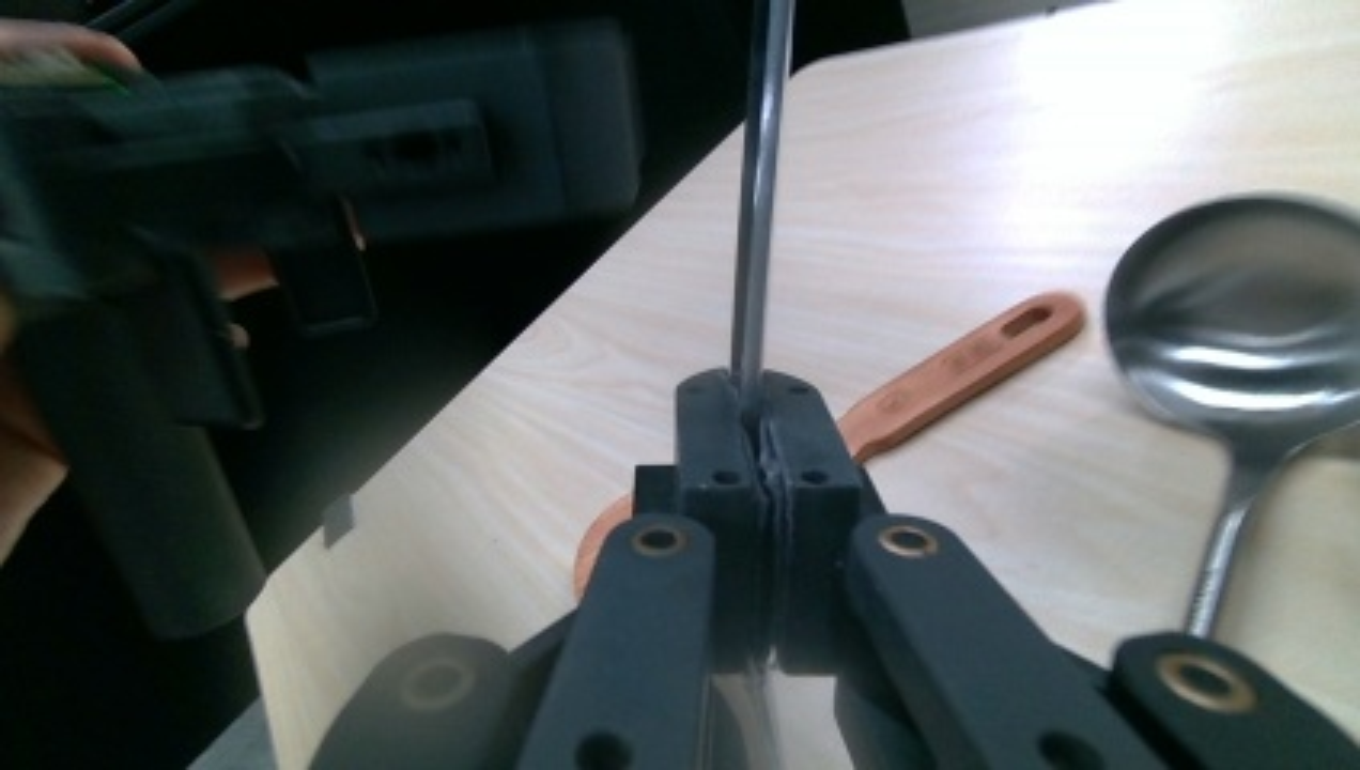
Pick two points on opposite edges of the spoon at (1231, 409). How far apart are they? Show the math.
Actual size ≈ 9.2 cm
Edges: (1231, 197), (1231, 550)
Size in pixels = 550 - 197 = 353 px
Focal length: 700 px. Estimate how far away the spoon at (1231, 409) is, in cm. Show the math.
Distance = focal length · actual size / size in pixels = 700 · 9.2 / 353 = 18.2 cm
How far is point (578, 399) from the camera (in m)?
0.40
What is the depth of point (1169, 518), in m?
0.19
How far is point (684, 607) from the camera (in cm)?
6.2
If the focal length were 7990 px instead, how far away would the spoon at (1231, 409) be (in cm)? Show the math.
Distance = focal length · actual size / size in pixels = 7990 · 9.2 / 353 = 208.2 cm
